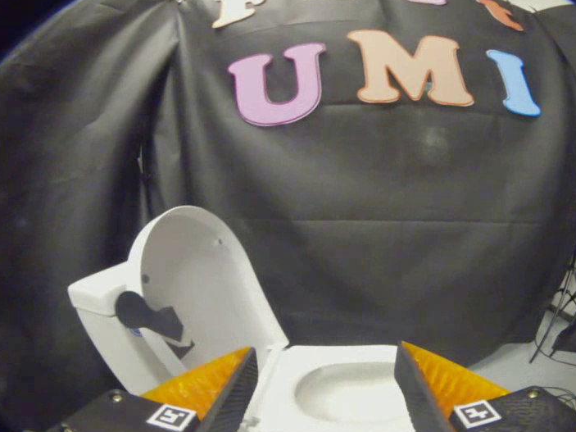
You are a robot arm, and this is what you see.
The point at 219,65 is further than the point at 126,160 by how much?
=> The point at 219,65 is farther from the camera than the point at 126,160 by 14.4 centimetres.
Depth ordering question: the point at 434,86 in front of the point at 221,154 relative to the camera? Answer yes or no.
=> yes
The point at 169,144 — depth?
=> The point at 169,144 has a depth from the camera of 77.6 centimetres.
